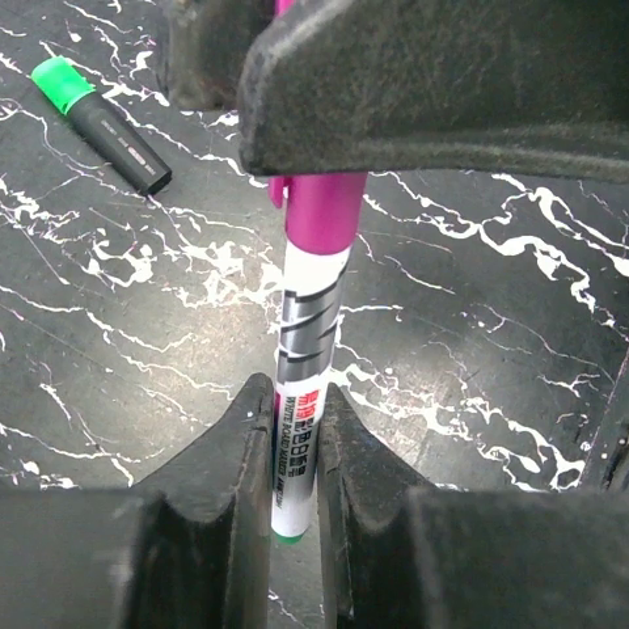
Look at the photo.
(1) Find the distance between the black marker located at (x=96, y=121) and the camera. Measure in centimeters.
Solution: 36.0cm
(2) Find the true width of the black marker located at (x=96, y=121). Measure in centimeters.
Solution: 2.7cm
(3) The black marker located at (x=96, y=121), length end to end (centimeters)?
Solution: 11.1cm
